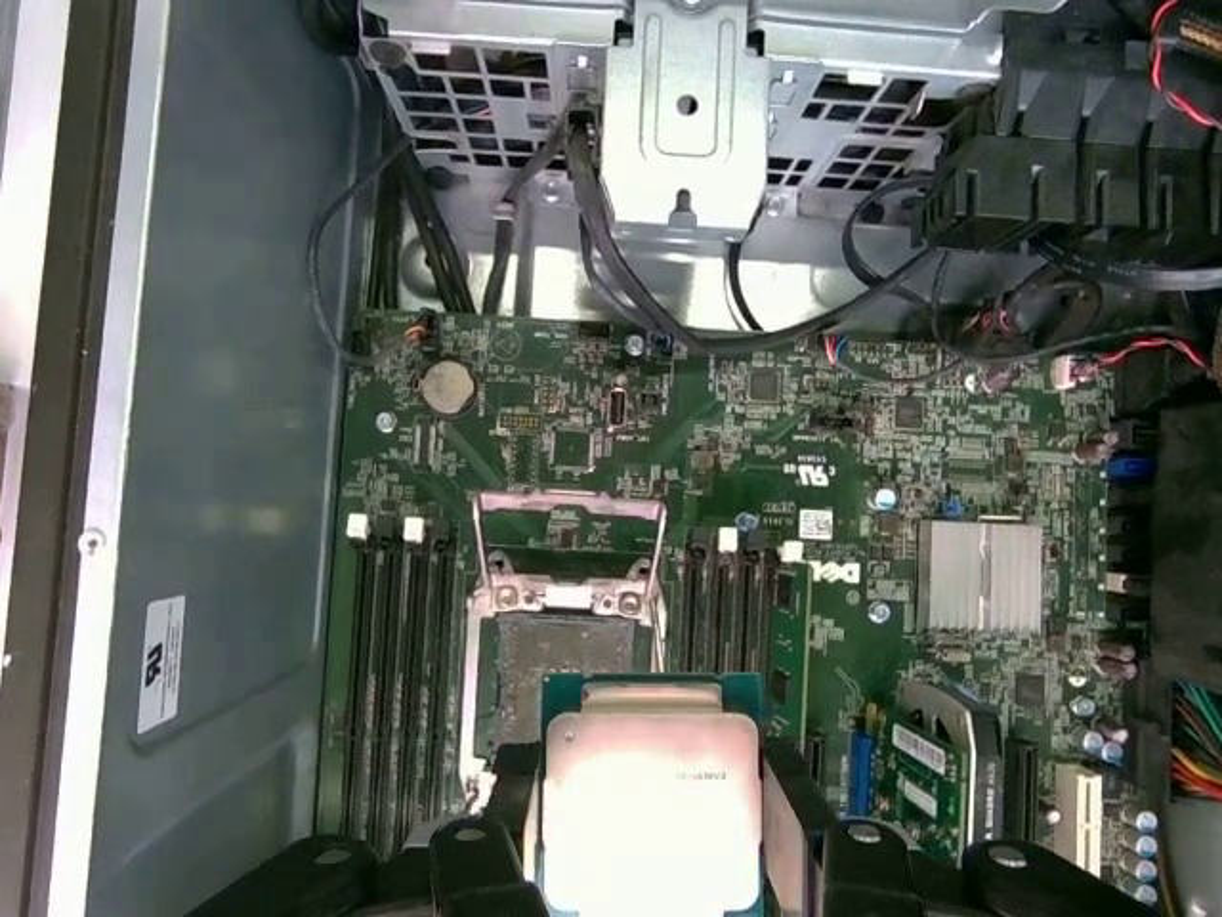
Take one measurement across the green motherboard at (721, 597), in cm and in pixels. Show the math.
True size ~ 30.0 cm
Endpoints: (334, 579), (1102, 615)
Size in the image = sqrt((1102 - 334)**2 + (615 - 579)**2) = 769 px
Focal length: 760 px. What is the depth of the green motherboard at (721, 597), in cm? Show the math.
Distance from the camera = focal length * true size / size in the image = 760 * 30.0 / 769 = 29.6 cm
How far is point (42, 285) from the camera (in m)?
0.142
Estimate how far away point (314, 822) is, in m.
0.283
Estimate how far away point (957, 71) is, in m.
0.226
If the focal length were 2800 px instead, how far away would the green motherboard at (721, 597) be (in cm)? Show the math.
Distance from the camera = focal length * true size / size in the image = 2800 * 30.0 / 769 = 109.2 cm
